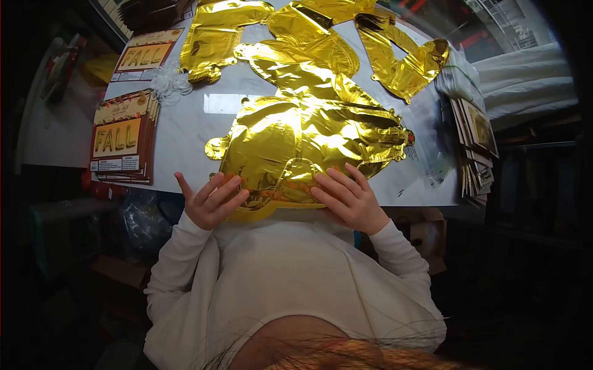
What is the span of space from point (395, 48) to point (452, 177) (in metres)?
0.419

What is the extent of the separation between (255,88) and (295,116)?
0.327ft

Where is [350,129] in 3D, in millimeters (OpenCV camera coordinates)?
(105, -101, 373)

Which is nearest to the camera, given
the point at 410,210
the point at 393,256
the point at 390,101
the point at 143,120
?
the point at 143,120

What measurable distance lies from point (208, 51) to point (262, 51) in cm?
12.0

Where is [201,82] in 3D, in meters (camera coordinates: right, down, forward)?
(-0.197, -0.195, 0.311)

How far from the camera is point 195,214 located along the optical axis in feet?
0.976

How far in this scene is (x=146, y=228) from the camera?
1.837 ft

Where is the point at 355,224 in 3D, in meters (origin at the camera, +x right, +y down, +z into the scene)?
(0.103, 0.085, 0.332)

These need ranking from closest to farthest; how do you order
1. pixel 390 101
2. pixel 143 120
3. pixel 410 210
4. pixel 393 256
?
pixel 143 120 → pixel 393 256 → pixel 390 101 → pixel 410 210

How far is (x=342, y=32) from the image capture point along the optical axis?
0.372 m

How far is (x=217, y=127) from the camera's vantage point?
0.324 m

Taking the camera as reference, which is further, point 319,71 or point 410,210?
point 410,210

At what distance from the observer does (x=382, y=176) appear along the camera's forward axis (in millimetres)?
390

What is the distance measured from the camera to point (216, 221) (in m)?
0.298

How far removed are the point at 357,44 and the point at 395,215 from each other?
68.4 centimetres

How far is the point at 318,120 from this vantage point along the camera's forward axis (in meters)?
0.358

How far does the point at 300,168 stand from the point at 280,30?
32.7 cm

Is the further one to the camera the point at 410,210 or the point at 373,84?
the point at 410,210

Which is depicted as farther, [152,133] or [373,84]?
[373,84]

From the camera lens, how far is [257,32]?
331 mm

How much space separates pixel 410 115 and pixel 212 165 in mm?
474

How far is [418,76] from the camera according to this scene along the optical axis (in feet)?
1.350
